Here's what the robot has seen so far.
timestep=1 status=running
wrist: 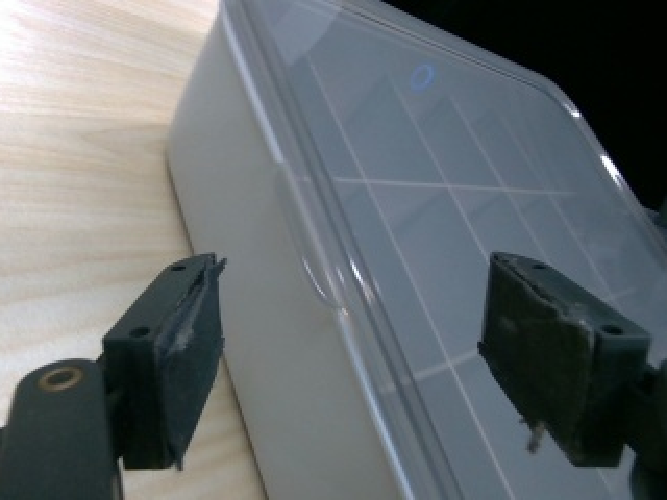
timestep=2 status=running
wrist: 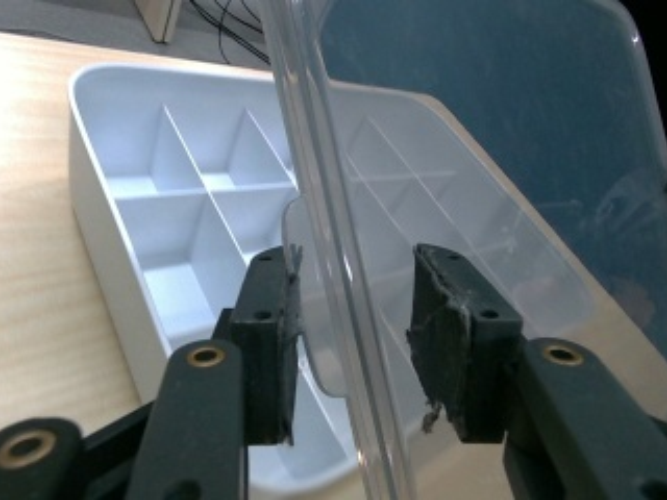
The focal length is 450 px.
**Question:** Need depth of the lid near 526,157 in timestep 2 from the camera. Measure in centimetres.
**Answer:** 20.2 centimetres, roughly.

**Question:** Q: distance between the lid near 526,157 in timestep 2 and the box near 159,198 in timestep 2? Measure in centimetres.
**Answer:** Looks like 18.0 centimetres.

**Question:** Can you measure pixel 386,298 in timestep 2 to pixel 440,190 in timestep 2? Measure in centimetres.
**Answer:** Best guess: 5.9 centimetres.

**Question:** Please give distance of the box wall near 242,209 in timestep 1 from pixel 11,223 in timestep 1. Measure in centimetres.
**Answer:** They're about 8.2 centimetres apart.

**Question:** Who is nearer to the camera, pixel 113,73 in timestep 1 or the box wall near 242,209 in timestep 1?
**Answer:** The box wall near 242,209 in timestep 1 sits closer.

